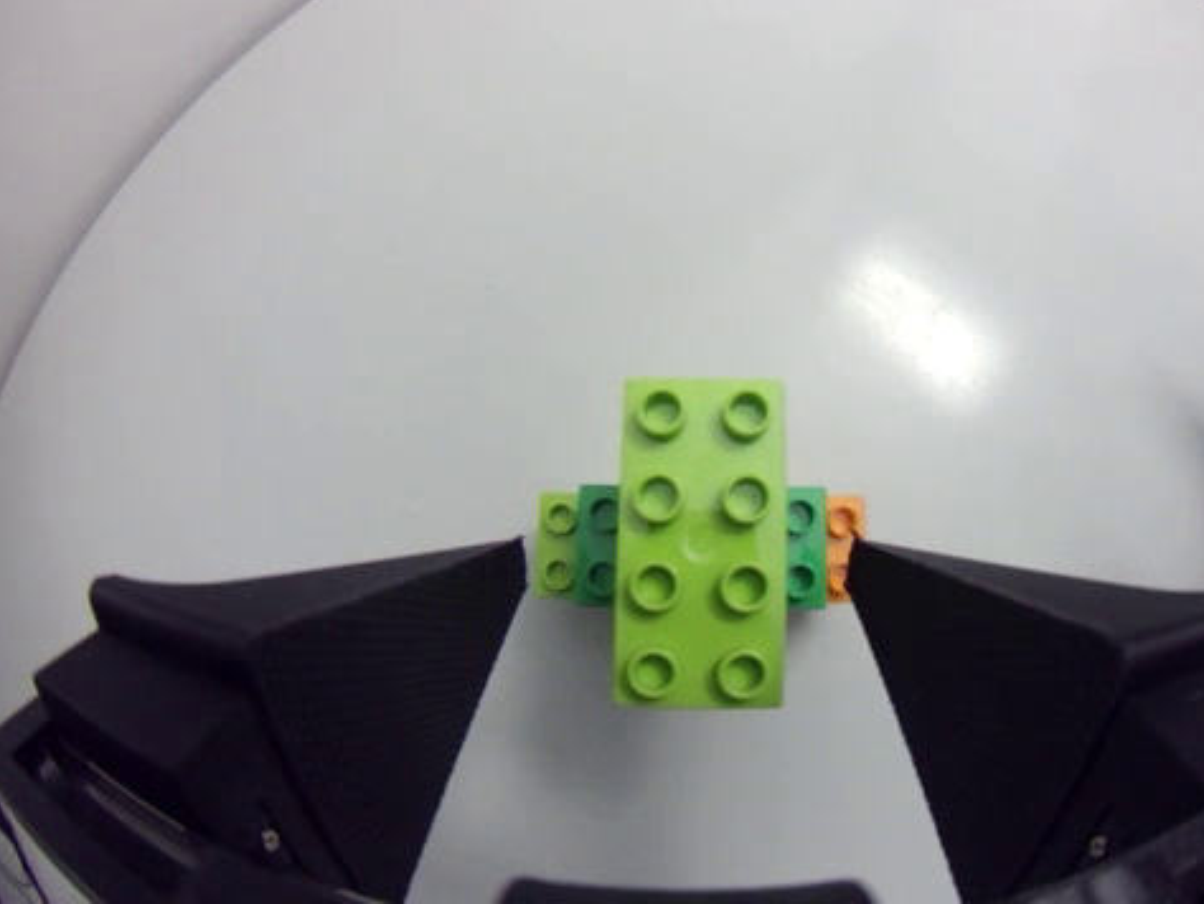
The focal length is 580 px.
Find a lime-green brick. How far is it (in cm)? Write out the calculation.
Position in the image: (704, 636)
Endpoints: (617, 541), (785, 544)
Apparent size = sqrt((785 - 617)**2 + (544 - 541)**2) = 168 px
Physical size ~ 3.0 cm
Depth = focal length * physical size / apparent size = 580 * 3.0 / 168 = 10.4 cm
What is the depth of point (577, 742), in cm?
17.6
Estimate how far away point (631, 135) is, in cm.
24.2
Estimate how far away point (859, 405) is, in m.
0.20
